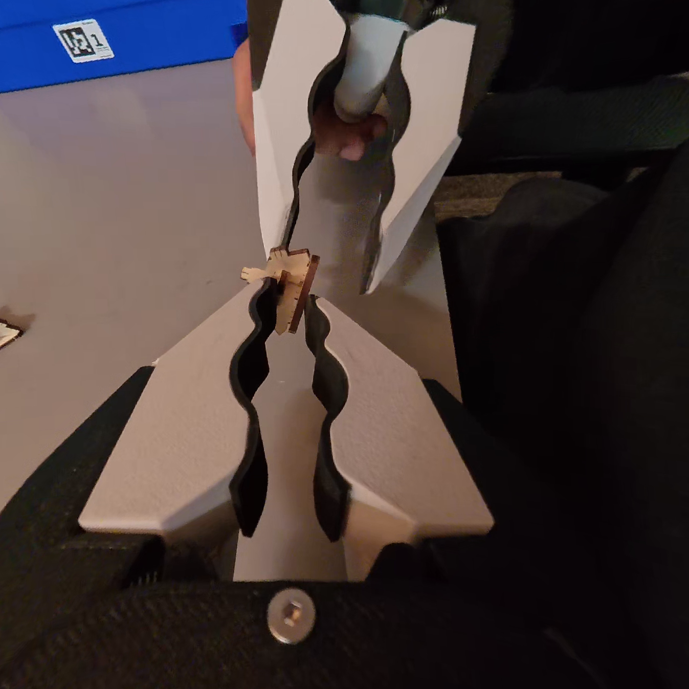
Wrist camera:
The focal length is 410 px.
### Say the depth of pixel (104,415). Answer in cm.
Pixel (104,415) sits 7.9 cm from the camera.

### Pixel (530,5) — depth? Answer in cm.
Seen from the camera, pixel (530,5) lies at a depth of 23.2 cm.

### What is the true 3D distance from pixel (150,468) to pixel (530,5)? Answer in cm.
The distance of pixel (150,468) from pixel (530,5) is about 29.3 cm.

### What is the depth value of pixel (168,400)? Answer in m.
The camera sees pixel (168,400) at a depth of 0.084 m.

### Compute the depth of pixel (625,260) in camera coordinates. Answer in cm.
In this image, the depth of pixel (625,260) is roughly 17.7 cm.

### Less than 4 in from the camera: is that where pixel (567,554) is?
Yes

